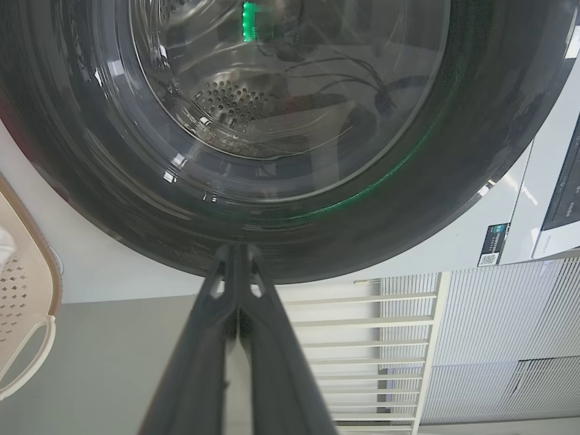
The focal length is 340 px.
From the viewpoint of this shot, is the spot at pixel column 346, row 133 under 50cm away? yes
